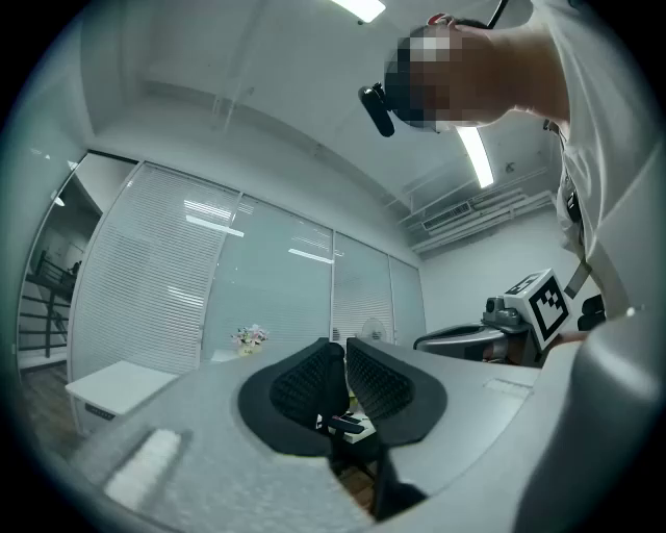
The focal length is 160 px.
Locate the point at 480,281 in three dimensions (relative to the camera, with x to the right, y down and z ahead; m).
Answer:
(2.435, 0.300, 2.059)

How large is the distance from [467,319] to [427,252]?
1.563 m

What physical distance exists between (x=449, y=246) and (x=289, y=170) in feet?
10.124

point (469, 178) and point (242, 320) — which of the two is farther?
point (469, 178)

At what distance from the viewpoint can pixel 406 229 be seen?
10.662 ft

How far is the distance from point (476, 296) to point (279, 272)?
2.962 m

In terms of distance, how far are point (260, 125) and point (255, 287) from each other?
89.84 inches

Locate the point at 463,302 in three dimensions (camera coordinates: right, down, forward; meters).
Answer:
(2.215, 0.666, 2.209)

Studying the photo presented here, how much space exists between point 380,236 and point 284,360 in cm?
261.0

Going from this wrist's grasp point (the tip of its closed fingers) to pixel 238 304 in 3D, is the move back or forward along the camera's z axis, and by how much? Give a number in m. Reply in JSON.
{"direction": "forward", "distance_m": 0.974}

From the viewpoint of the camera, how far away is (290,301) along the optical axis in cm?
134.9

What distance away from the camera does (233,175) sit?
1.333 m

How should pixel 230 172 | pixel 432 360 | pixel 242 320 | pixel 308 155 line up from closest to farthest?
pixel 432 360 → pixel 242 320 → pixel 230 172 → pixel 308 155

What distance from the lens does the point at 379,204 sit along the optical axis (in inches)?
112.26

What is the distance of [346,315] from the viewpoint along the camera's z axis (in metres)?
1.657

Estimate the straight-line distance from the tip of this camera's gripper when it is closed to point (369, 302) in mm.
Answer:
1929

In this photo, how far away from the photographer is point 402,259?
2.735 metres

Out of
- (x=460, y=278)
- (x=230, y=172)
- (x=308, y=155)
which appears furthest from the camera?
(x=460, y=278)

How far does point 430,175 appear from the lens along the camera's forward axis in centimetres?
212.1

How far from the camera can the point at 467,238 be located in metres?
2.396

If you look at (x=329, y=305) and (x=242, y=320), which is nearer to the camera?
(x=242, y=320)

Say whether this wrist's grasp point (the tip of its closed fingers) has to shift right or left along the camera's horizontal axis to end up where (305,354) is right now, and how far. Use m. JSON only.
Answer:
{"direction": "left", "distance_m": 0.025}

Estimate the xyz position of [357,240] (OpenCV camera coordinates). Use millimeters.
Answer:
(322, -316, 2153)

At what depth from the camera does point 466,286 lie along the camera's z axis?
2235mm

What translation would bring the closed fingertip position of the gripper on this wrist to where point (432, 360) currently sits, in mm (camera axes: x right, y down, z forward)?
(42, -3, -44)

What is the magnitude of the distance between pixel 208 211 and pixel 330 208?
1.405 metres

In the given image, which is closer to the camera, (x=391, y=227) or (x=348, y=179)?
(x=348, y=179)
